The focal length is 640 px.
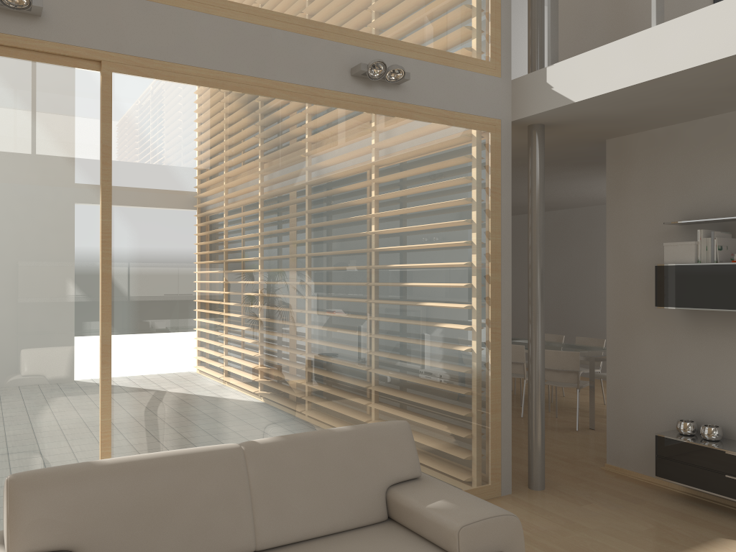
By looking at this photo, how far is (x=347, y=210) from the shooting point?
3.92 metres

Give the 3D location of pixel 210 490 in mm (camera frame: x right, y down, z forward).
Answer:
(-638, 871, 2589)

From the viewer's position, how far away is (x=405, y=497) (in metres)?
2.89

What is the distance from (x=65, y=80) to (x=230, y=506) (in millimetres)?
2178

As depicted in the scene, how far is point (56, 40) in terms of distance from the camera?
3.09m

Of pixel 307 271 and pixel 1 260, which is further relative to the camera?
pixel 307 271

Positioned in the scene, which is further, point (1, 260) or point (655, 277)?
point (655, 277)

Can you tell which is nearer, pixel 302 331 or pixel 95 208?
pixel 95 208

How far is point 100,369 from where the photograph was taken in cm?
319

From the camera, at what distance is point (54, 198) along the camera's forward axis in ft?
10.2

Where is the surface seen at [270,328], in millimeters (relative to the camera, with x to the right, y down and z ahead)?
(-559, 299, 3658)

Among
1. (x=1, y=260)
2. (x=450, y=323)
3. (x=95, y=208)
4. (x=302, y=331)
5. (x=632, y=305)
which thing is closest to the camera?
(x=1, y=260)

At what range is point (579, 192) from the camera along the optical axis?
8469 mm

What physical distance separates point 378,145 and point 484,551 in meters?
2.46

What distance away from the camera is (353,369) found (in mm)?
3939

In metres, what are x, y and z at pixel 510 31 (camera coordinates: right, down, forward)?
(1.04, -1.77, 4.63)

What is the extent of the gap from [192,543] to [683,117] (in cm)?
416

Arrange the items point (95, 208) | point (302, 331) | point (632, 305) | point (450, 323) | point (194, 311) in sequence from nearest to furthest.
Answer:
point (95, 208) < point (194, 311) < point (302, 331) < point (450, 323) < point (632, 305)

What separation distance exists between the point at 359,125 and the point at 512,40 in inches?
219

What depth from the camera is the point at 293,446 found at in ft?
9.32

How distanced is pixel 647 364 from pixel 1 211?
4.43 meters

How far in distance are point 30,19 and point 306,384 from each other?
2358 mm

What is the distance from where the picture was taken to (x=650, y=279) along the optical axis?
4.88 m
